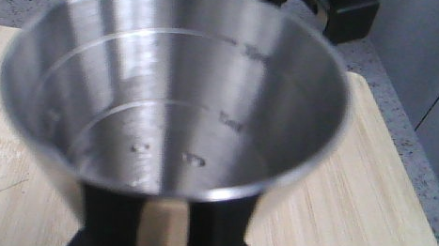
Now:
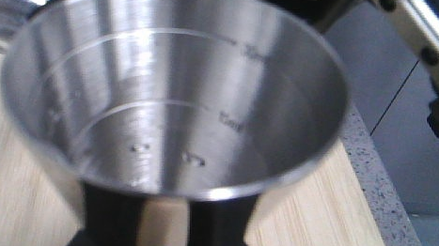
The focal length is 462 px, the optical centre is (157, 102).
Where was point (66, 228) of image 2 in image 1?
hidden
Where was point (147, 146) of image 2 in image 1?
moved
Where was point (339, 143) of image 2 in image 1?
[386, 131]
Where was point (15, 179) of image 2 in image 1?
hidden
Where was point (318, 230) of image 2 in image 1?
[365, 205]
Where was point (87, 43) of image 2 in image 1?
moved
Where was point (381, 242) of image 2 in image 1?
[425, 220]
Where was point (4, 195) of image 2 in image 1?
hidden
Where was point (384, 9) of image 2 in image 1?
moved
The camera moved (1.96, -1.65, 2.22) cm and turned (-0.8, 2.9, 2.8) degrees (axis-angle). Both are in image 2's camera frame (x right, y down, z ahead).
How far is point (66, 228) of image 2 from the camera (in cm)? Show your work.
In image 1: hidden, so can't triangulate
Depth: about 20.4 cm
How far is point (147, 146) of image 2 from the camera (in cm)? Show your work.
In image 1: it moved, so can't triangulate
Depth: about 11.1 cm
